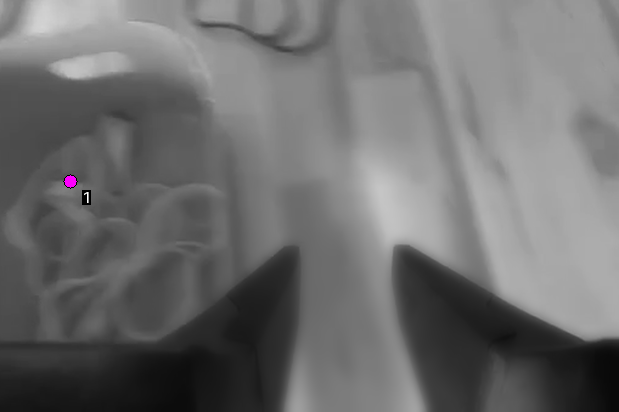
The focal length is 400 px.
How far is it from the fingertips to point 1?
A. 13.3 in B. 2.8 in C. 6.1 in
C

